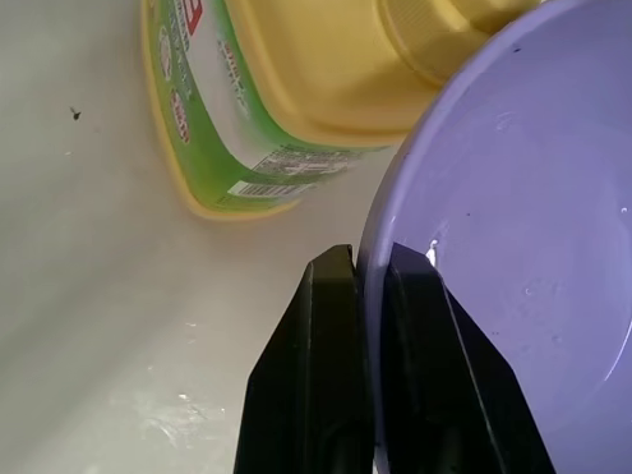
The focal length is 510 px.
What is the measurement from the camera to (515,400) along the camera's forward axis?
64 mm

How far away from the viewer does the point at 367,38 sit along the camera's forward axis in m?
0.115

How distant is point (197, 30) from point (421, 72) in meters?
0.070

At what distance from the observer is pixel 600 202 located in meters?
0.131

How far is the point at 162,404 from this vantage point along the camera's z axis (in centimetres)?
24.2

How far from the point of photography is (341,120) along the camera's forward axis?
12.7cm

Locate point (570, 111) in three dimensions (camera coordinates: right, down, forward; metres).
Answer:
(0.061, -0.030, 0.117)

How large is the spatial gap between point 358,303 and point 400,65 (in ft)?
0.223

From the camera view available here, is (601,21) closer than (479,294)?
Yes

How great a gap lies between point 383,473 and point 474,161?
7.1cm

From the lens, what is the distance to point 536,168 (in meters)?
0.123

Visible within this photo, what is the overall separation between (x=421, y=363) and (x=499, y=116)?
0.069m

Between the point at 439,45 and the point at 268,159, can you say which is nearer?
the point at 439,45

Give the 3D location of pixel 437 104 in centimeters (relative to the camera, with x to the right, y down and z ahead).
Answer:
(2.0, -2.2, 8.2)

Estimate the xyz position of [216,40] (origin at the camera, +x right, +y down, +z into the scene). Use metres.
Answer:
(-0.027, -0.054, 0.137)

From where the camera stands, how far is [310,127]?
0.419 feet

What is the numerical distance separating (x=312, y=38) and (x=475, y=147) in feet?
0.150

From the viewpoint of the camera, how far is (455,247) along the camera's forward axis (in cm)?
12.1

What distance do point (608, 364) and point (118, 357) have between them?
0.657 feet

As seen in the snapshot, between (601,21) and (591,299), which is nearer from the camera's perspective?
(601,21)

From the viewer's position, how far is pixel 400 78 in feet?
0.391
